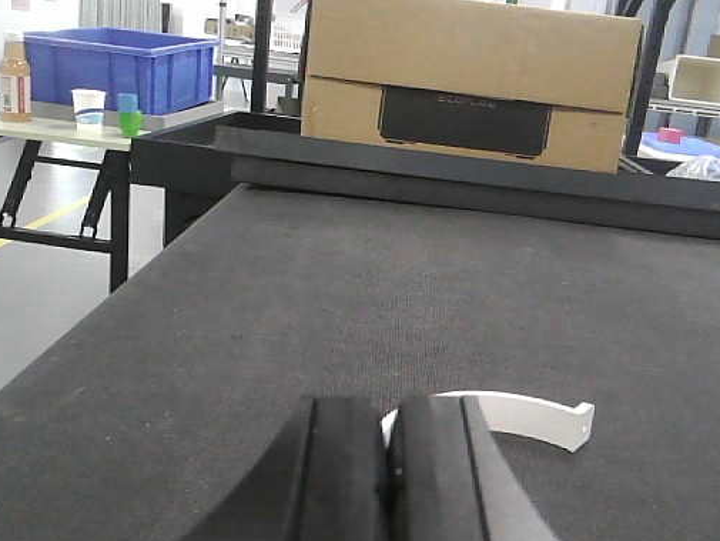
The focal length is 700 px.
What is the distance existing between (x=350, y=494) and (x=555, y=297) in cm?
61.7

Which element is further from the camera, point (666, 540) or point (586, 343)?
point (586, 343)

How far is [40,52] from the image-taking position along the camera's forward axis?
1516mm

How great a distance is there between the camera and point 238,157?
0.977m

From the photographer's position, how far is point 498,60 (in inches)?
37.00

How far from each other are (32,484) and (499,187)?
739mm

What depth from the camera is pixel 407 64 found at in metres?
0.947

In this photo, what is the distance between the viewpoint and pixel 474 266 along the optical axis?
74.5cm

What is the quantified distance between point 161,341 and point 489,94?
0.612 m

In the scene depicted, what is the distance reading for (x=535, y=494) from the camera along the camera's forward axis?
377mm

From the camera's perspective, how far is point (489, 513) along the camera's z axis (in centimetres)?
8.5

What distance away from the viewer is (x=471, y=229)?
2.902 feet

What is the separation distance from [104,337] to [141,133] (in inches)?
42.05

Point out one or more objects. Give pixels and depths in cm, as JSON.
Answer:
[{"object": "blue bin", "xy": [119, 69], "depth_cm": 150.8}, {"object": "cardboard box", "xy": [469, 72], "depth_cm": 94.5}]

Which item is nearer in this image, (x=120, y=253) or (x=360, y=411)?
(x=360, y=411)

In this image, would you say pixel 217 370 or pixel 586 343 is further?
pixel 586 343

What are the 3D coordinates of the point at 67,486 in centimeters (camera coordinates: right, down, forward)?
(-14.3, 10.5, 35.6)

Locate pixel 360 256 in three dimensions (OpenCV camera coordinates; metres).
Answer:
(0.001, -0.015, 0.743)
